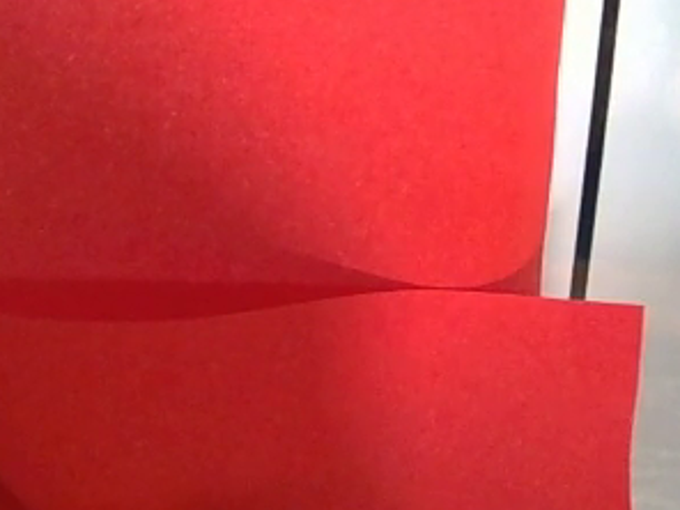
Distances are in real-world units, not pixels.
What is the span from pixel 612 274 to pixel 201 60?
7.5 cm

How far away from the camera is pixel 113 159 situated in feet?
0.259

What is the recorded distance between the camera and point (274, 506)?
0.295 feet

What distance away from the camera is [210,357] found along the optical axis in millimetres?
85

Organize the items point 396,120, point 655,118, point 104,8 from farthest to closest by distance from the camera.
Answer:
point 655,118, point 396,120, point 104,8

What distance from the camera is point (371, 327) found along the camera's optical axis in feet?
0.321

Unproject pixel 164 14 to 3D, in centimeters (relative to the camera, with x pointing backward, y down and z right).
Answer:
(-8.1, -2.1, -1.6)

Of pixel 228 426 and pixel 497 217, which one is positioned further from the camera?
pixel 497 217

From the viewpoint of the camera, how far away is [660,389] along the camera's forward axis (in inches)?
5.81

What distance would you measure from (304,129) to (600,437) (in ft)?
0.197

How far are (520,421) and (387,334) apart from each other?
0.079 ft

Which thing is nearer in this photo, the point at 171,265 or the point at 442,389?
the point at 171,265

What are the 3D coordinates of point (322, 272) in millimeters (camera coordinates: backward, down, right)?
(-94, 2, -2)

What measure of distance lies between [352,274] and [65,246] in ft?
0.106

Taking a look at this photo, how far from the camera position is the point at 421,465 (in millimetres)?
102

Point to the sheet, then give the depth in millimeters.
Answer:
[148,72], 80 millimeters

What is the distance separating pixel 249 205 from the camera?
3.47 inches

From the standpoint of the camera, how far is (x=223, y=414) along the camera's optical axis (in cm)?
8.6
